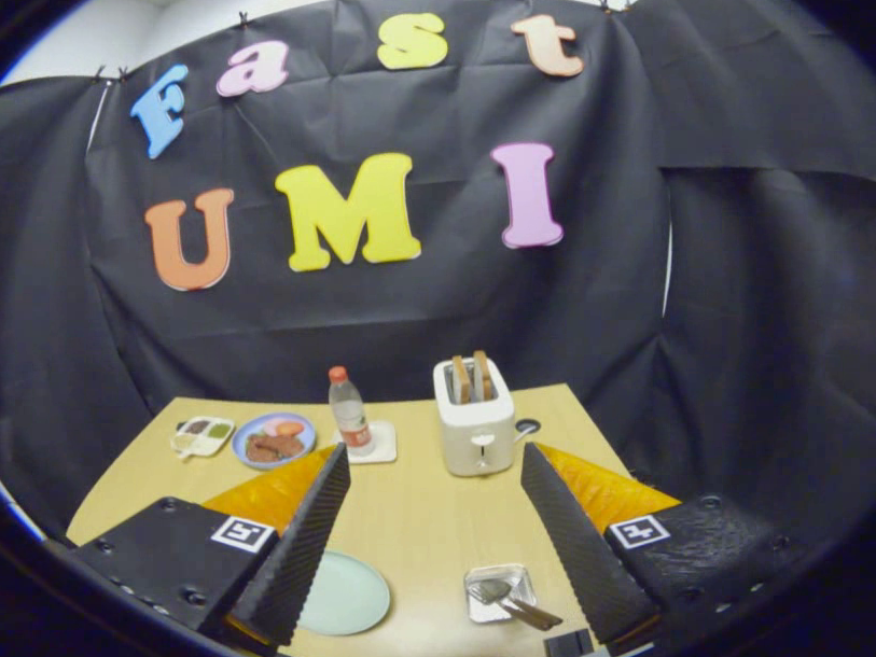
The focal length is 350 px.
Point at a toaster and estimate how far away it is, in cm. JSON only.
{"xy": [474, 421], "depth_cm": 49.3}
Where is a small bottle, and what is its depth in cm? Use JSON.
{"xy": [345, 400], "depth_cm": 56.9}
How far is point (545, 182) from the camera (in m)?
0.777
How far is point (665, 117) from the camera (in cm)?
65.7
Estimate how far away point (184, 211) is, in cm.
71.8
